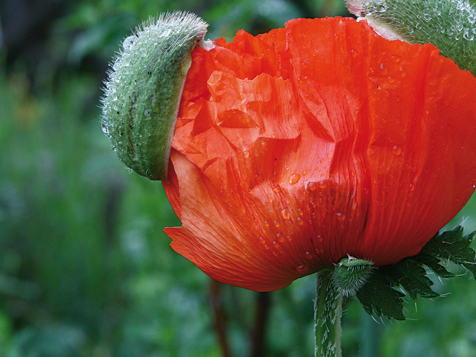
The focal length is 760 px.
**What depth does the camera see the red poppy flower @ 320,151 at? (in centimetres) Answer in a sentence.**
From the viewpoint of this photo, the red poppy flower @ 320,151 is 15.8 centimeters away.

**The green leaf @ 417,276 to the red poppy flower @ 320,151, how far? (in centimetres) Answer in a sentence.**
The green leaf @ 417,276 and the red poppy flower @ 320,151 are 3.4 centimeters apart.

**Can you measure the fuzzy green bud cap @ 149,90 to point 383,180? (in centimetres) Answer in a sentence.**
Between the fuzzy green bud cap @ 149,90 and point 383,180, the distance is 5.2 centimeters.

